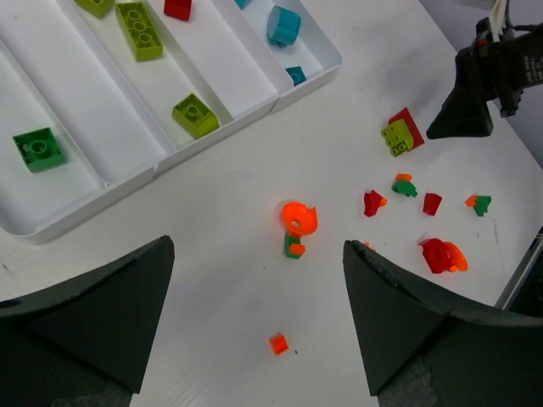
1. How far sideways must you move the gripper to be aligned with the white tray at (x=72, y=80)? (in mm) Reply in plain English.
Relative to the jaws, the side-to-side position of the white tray is 214 mm left.
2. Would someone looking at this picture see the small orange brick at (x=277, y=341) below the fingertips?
Yes.
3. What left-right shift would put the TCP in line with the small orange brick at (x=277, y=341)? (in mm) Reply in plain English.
The lateral offset of the small orange brick at (x=277, y=341) from the gripper fingertips is 14 mm right.
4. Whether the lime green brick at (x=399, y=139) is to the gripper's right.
yes
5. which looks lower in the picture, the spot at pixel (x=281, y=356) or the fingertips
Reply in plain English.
In the picture, the spot at pixel (x=281, y=356) appears lower than the fingertips.
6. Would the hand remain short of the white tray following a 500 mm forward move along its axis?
no
